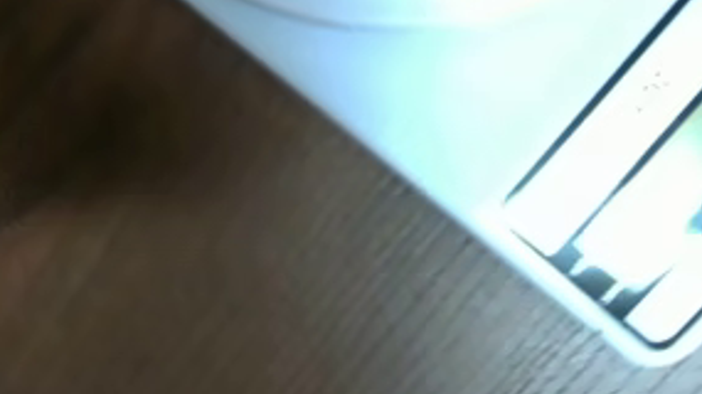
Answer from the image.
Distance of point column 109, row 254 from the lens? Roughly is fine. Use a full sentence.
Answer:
From the lens, point column 109, row 254 is about 0.19 m away.
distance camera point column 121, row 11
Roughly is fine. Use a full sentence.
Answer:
Seen from the camera, point column 121, row 11 lies at a depth of 0.18 m.
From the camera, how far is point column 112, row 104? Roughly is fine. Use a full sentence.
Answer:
The distance between the lens and point column 112, row 104 is 0.18 m.
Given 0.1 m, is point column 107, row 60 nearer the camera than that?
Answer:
nope
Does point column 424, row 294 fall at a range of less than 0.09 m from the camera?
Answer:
nope
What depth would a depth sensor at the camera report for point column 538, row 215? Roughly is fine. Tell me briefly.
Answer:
The scene depth at point column 538, row 215 is 0.18 m.
